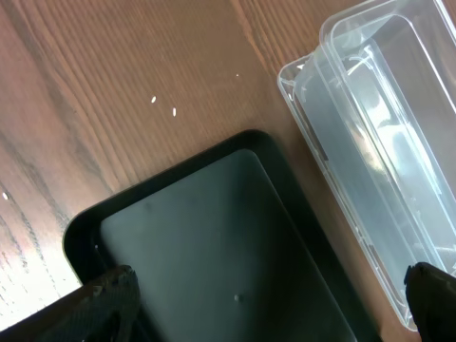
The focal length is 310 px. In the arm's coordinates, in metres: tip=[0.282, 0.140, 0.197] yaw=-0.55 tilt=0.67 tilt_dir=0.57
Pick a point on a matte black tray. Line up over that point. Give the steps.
Matte black tray: pixel (212, 228)
Where the gripper would land: (196, 235)
Error right in the image ≈ 0.014 m
Error up in the image ≈ 0.006 m
Image right, in the arm's axes = (cos(yaw), sin(yaw)) = (cos(-0.55), sin(-0.55)) = (0.853, -0.523)
Image up, in the arm's axes = (-sin(yaw), cos(yaw)) = (0.523, 0.853)
Move = error right × image right + error up × image up = 0.014 × (0.853, -0.523) + 0.006 × (0.523, 0.853) = (0.015, -0.002) m
Goal = tip + move = (0.282, 0.140) + (0.015, -0.002) = (0.297, 0.138) m
Distance to move = √(0.015² + (-0.002)²) = 0.015 m
Lined up before the move (within 0.02 m)? 0.015 < 0.02, so yes
